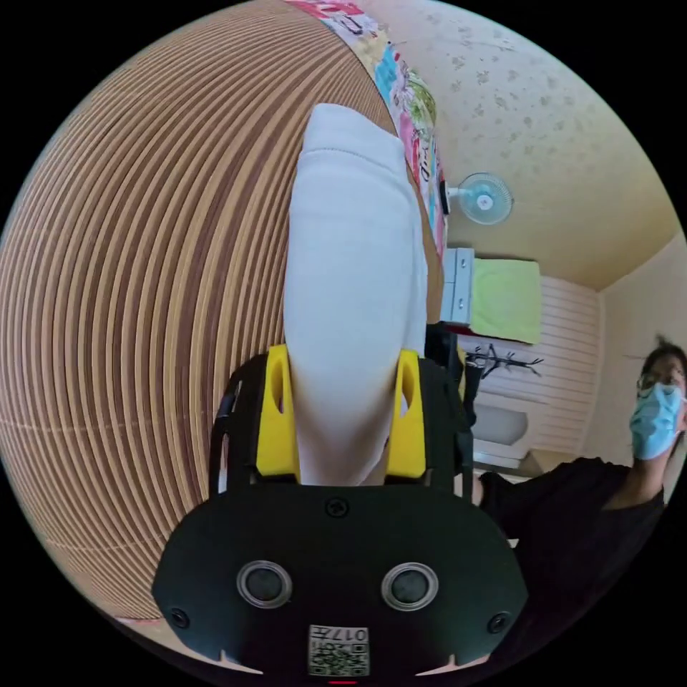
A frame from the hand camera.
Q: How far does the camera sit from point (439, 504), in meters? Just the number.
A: 0.045
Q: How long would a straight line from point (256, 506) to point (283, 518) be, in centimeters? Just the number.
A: 0.9
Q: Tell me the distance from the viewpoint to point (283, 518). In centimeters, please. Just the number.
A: 4.2
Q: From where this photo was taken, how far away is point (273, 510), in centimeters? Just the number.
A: 4.4
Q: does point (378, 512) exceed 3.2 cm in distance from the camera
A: Yes.
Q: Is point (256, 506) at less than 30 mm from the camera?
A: No.
